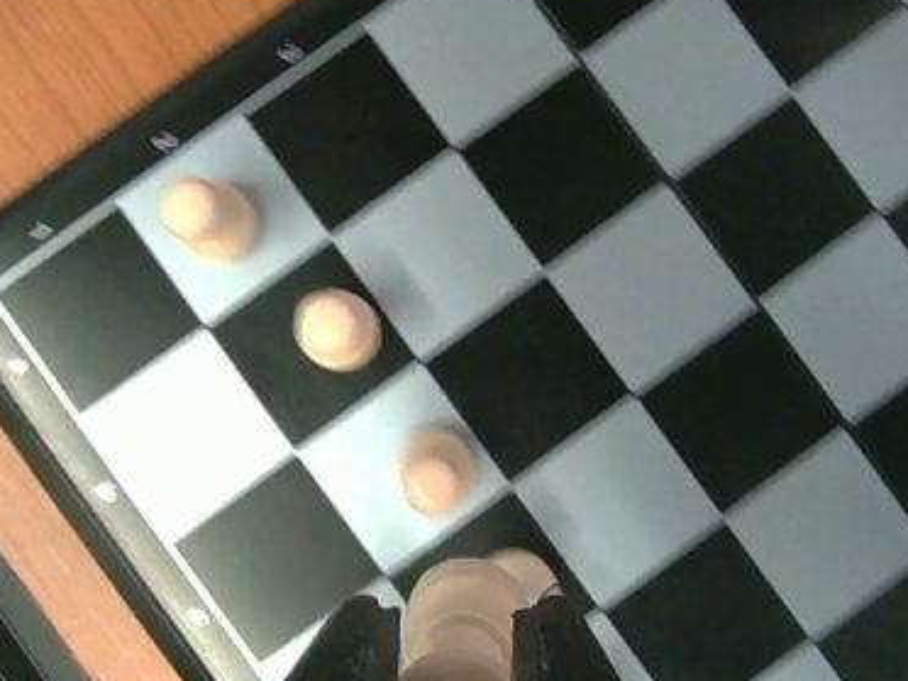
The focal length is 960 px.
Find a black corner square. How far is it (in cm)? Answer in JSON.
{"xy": [98, 308], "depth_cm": 19.7}
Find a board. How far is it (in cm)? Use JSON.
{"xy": [826, 386], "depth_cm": 19.9}
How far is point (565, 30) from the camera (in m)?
0.20
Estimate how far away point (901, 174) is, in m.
0.20
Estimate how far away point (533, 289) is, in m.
0.20
